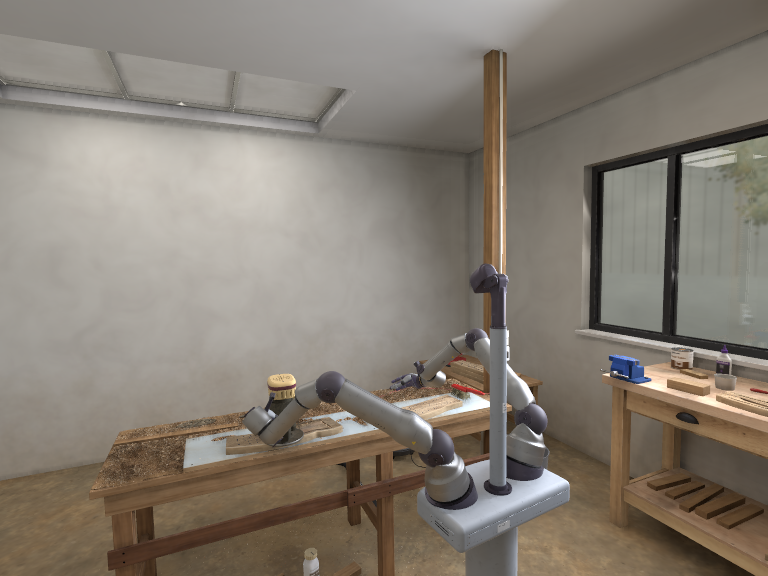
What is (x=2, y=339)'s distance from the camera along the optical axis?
2917 millimetres

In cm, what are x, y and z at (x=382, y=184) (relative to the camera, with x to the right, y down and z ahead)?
(-1.5, -103.0, 403.5)

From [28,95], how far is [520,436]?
12.321ft

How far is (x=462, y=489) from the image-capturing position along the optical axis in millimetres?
1221

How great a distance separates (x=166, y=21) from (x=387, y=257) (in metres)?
2.613

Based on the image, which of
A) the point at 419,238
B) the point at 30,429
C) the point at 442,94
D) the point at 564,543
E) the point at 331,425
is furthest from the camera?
the point at 419,238

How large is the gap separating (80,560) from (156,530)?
0.358 m

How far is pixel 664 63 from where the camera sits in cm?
241.9

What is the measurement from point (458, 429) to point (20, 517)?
2771 millimetres

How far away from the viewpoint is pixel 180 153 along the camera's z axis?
3.303 metres

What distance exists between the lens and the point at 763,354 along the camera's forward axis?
221.8 centimetres

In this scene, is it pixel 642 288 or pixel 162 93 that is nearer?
pixel 162 93

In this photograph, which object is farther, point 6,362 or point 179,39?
point 6,362

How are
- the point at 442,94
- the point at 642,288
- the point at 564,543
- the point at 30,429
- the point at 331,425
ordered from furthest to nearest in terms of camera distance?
1. the point at 642,288
2. the point at 30,429
3. the point at 442,94
4. the point at 564,543
5. the point at 331,425

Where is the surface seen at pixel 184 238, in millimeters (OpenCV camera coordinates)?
(-1649, -409, 3351)

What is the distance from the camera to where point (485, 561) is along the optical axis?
4.230ft

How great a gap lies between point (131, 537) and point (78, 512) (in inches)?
60.16

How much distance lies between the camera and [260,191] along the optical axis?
357.1cm

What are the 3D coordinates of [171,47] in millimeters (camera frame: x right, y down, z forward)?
(-1124, -1272, 2143)

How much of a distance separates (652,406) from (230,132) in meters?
3.591

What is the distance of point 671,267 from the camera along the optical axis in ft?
8.648

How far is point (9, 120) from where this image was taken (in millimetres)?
2862

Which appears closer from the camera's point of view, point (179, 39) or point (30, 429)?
point (179, 39)
